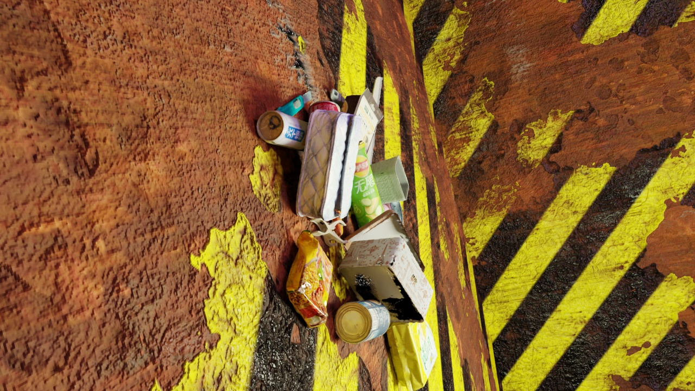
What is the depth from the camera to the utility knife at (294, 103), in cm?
95.4
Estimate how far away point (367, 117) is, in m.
1.183
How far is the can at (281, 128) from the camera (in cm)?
84.4
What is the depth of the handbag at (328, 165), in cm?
88.0
